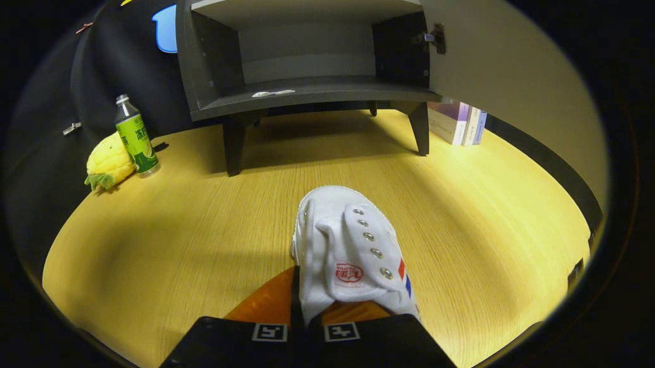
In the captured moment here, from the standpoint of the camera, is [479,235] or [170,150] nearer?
[479,235]

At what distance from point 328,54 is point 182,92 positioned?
0.430 m

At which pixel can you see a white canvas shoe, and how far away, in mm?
(345,245), 122 mm

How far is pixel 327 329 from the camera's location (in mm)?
63

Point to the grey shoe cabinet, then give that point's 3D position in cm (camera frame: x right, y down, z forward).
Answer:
(303, 48), at (-4.6, -36.9, 39.2)

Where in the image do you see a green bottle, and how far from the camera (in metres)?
[136, 136], 0.254 metres

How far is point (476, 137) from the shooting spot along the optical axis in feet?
1.188

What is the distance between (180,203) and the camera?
23.8cm

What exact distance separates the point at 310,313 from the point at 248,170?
10.41 inches

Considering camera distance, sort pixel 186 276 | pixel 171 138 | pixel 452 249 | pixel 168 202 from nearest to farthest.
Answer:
pixel 186 276 → pixel 452 249 → pixel 168 202 → pixel 171 138

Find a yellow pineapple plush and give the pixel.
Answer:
(109, 164)

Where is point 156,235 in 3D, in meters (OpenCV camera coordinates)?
(-0.206, 0.073, 0.183)

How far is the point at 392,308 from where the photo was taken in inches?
3.37

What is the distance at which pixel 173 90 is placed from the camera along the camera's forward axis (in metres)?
0.428

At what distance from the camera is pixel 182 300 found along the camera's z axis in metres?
0.121

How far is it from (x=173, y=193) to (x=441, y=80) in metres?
0.438

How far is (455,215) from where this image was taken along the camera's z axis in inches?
8.34

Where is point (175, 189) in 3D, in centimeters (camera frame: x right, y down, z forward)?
(-24.0, 1.0, 26.6)

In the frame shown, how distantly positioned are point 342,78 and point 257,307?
1.384ft

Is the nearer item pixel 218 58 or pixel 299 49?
pixel 218 58

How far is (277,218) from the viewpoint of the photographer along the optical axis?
0.713 ft
